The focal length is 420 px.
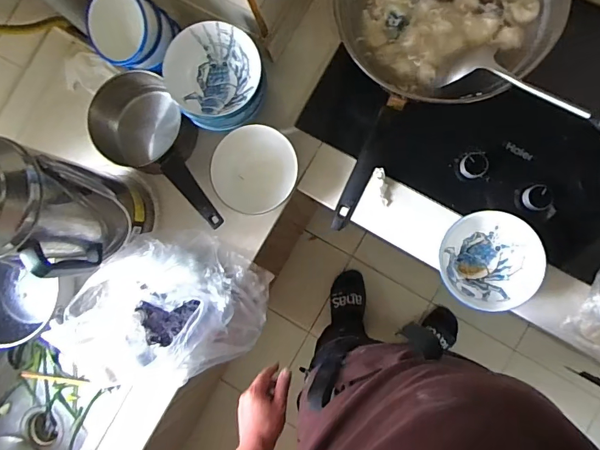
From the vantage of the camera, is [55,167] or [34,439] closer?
[55,167]

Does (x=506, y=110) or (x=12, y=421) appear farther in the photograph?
(x=12, y=421)

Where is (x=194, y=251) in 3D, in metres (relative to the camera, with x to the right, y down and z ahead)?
(-0.181, 0.046, 0.729)

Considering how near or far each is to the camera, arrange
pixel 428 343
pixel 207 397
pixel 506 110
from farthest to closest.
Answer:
pixel 207 397 → pixel 506 110 → pixel 428 343

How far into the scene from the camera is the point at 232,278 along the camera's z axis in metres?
0.70

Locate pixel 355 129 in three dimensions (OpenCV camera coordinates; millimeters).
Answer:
(129, -221, 976)

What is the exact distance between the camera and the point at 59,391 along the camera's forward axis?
1.08m

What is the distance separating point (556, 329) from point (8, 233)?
0.82 metres

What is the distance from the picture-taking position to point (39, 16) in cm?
81.6

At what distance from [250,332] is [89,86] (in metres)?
0.56

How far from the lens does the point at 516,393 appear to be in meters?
0.39

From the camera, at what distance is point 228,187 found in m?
0.75

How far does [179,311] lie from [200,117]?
32.8cm

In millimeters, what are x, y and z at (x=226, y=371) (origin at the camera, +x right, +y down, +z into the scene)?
(-271, 546, 1574)

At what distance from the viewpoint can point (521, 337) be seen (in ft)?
4.88

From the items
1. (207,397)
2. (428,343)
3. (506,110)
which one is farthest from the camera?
(207,397)

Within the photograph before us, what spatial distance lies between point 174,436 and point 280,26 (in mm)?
1402

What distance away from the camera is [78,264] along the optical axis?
60.8 centimetres

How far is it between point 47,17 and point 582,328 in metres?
1.10

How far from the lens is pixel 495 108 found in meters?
0.71

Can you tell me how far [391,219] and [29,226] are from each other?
538 millimetres

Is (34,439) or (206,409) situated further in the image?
(206,409)

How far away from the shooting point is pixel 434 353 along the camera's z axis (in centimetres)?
52.7
